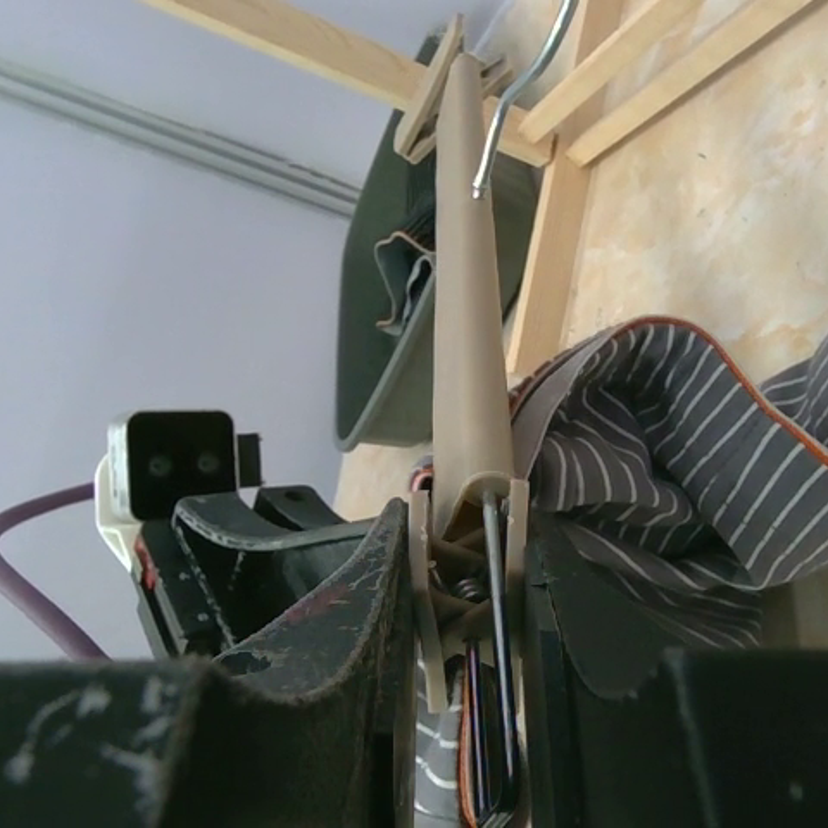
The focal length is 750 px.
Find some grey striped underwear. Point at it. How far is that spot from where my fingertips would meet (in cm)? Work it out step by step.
Where the fingertips would meet: at (483, 522), depth ≈ 14.9 cm
Grey striped underwear: at (720, 482), depth ≈ 19.9 cm
Forward = object depth - fingertip depth = 19.9 - 14.9 = 5.0 cm
Right of the fingertips ≈ 6.2 cm
Down from the fingertips ≈ -0.4 cm
Straight-line distance = √(forward² + right² + down²) = √(5.0² + 6.2² + (-0.4)²) = 8.0 cm
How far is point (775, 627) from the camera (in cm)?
23.0
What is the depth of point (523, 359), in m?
0.41
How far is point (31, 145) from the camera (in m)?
0.80
